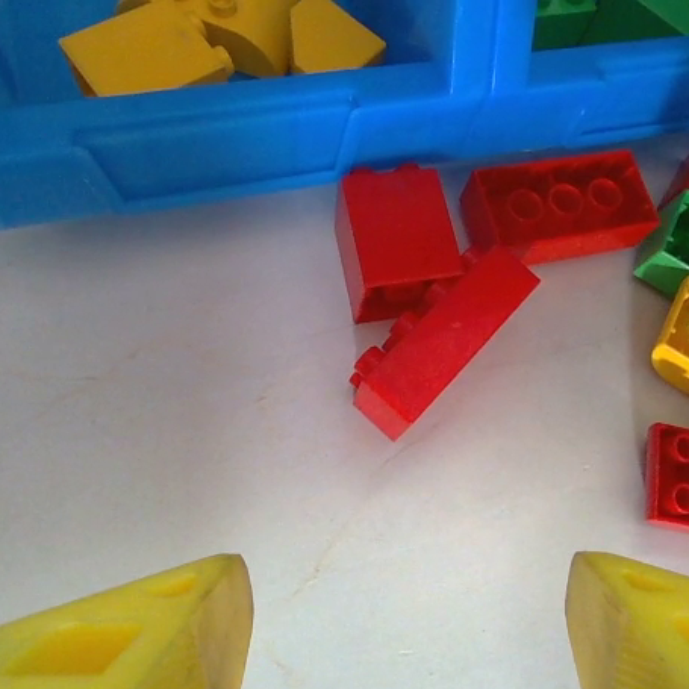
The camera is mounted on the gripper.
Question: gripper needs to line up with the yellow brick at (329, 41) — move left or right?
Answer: left

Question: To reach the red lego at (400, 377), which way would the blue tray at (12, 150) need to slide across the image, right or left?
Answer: right

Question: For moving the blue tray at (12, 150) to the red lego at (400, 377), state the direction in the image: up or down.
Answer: down

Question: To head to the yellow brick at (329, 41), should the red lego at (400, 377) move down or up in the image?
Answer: up

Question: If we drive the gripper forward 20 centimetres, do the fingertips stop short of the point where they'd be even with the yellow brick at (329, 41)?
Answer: no

